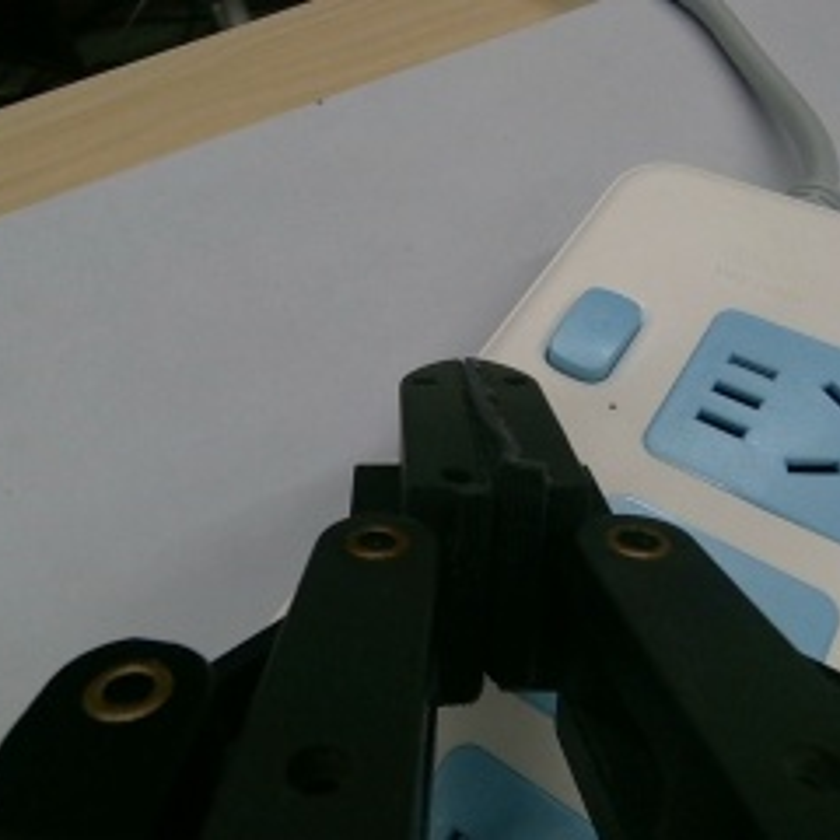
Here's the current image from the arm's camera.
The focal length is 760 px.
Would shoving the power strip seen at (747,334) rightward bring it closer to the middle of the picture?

no

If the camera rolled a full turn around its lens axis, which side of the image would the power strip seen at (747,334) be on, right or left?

right

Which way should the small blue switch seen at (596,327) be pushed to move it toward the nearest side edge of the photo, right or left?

right

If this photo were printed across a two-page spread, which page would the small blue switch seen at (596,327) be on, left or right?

right

